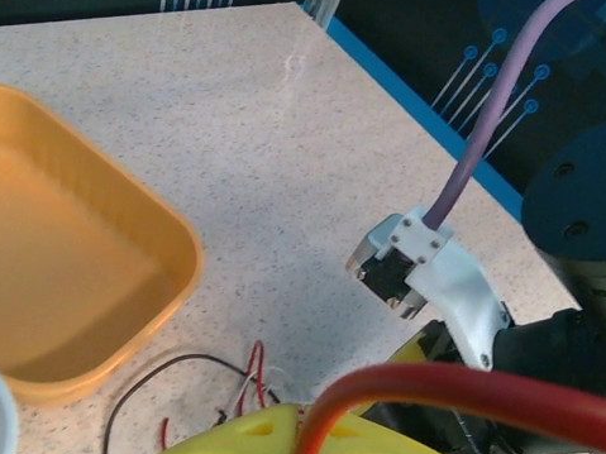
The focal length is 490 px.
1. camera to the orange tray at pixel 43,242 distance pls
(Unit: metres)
Estimated at 0.38 metres.
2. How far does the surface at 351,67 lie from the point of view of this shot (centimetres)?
It's 72 centimetres away.
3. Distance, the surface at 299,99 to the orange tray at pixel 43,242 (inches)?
Around 14 inches, point to point.
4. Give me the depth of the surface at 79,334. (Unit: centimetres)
34 centimetres, roughly.
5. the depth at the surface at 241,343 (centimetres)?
That's 39 centimetres.
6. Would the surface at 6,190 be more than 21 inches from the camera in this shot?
no
